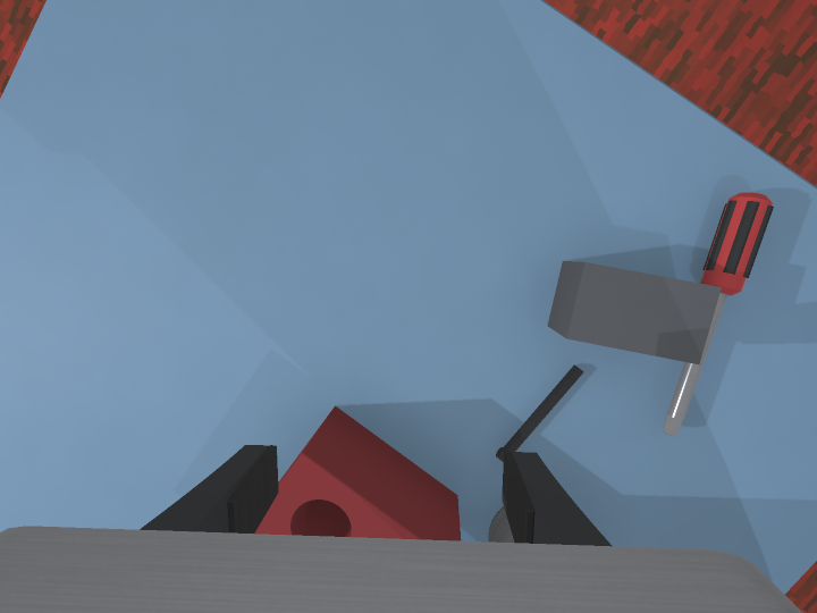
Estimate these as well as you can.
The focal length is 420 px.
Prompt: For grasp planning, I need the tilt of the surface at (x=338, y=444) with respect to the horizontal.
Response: 90 deg

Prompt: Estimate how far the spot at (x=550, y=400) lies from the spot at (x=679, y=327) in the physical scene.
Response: 3.0 inches

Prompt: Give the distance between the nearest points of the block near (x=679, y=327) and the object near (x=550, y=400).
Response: 0.7 inches

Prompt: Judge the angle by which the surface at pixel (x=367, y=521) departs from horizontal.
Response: 0 deg

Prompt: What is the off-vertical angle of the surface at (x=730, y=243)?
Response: 36 deg

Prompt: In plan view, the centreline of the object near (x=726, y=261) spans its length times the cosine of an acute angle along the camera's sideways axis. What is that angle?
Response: 76 deg

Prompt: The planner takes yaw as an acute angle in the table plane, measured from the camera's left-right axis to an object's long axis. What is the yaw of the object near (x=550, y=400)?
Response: 53 deg

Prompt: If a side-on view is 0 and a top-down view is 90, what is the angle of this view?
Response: 82 deg

